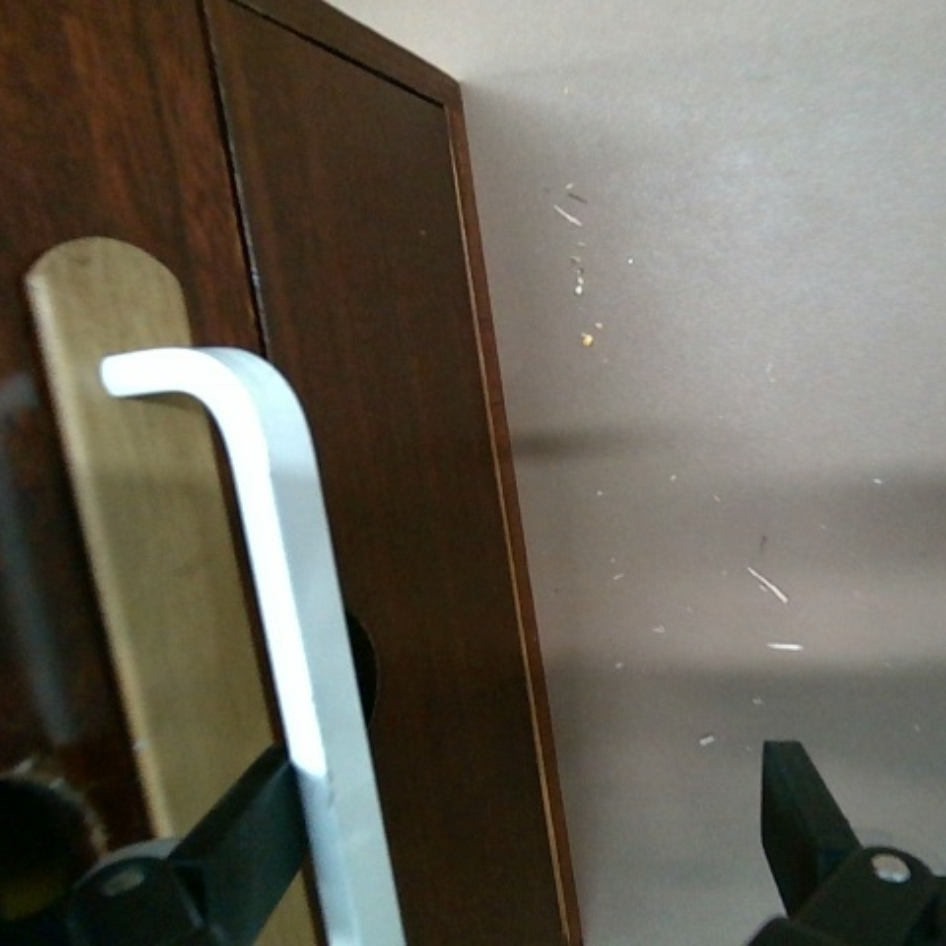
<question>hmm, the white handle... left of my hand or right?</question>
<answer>left</answer>
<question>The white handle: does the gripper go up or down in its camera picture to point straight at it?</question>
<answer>up</answer>
